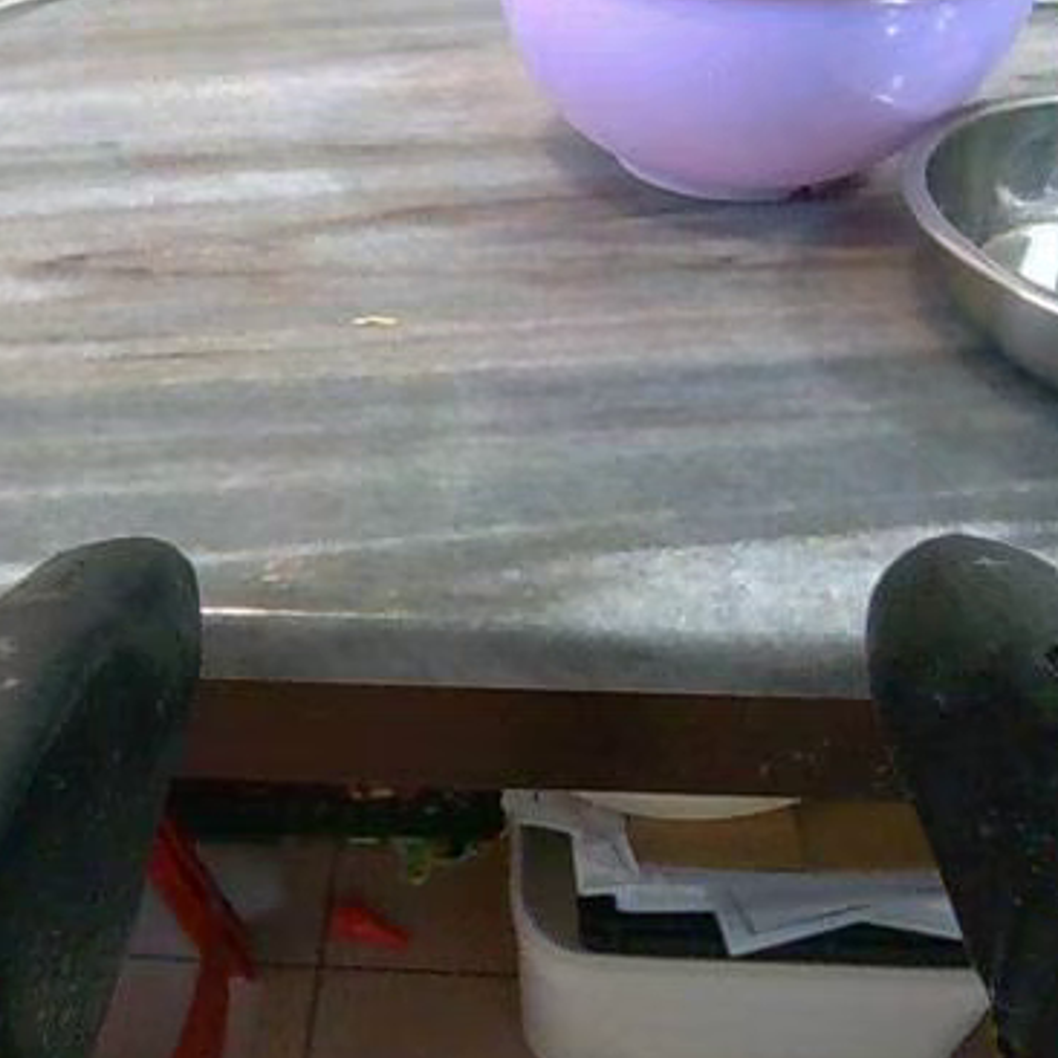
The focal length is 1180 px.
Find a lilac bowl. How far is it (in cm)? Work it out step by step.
Position in the image: (747, 24)
Opposite edges: (510, 28), (1018, 28)
Size in the image = 1018 - 510 = 508 px
Actual size: about 11.5 cm
Depth = focal length * actual size / size in the image = 1180 * 11.5 / 508 = 26.7 cm
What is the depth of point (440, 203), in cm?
30.6
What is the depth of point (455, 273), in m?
0.278
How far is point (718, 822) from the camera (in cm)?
67.8
